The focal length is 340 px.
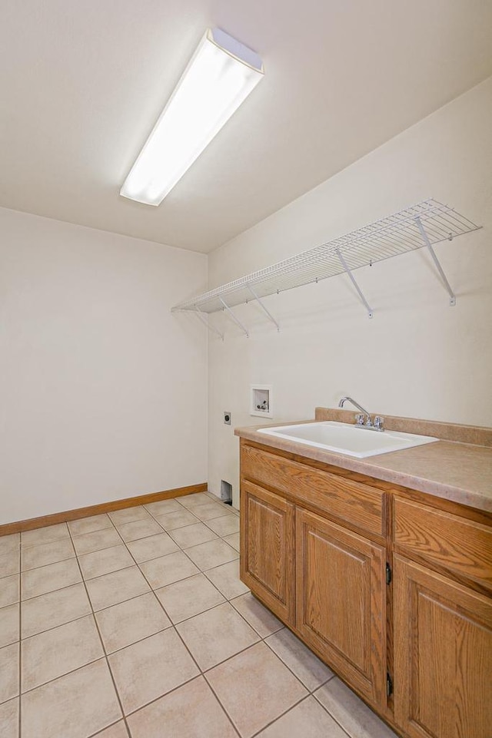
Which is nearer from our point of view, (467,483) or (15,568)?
(467,483)

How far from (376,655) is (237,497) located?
1970 mm

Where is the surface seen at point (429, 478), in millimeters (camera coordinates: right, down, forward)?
(506, 303, 934)

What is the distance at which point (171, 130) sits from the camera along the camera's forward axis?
159 centimetres

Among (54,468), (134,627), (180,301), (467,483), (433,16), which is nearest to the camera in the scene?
(467,483)

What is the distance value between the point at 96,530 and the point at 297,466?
1981 mm

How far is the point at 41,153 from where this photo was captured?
1.89 metres

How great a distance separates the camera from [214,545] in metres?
2.34

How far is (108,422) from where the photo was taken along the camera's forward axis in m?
2.94

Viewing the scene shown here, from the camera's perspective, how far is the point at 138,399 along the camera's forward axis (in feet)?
10.1

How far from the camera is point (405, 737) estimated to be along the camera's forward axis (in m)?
1.03

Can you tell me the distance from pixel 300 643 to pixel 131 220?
2.92 metres

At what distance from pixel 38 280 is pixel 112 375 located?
936mm

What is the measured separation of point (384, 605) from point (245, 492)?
0.83m

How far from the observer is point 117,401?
2986 millimetres

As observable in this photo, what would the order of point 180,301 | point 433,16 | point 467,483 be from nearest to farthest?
point 467,483, point 433,16, point 180,301

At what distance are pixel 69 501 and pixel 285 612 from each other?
2064mm

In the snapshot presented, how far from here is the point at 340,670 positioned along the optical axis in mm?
1216

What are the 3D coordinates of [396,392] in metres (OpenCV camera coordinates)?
(0.75, 0.12, 1.69)

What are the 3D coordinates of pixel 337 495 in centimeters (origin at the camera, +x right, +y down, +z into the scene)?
(33, 46, 122)

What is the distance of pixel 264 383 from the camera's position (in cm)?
262

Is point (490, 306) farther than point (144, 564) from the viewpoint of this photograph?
No

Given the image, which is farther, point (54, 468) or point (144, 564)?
point (54, 468)
